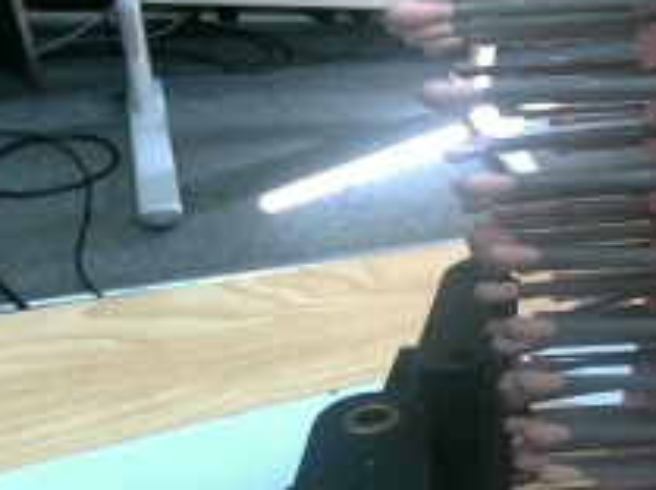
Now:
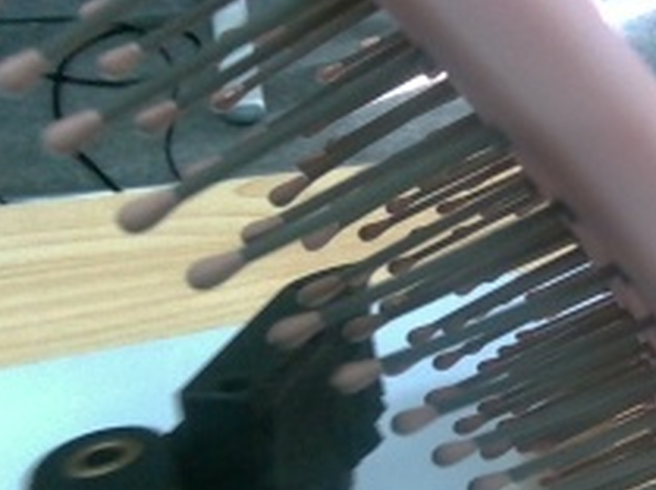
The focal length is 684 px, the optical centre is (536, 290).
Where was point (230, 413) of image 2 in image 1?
on the gripper
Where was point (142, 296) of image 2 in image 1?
out of view
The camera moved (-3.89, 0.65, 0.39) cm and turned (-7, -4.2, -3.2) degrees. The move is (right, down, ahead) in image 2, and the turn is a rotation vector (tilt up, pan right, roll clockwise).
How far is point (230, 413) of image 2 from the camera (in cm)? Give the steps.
Match in image 1: it moves with the camera, so can't triangulate
Depth by eye: about 6.8 cm
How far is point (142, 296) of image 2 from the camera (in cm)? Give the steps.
Match in image 1: out of view, so can't triangulate
Depth by eye: about 26.1 cm
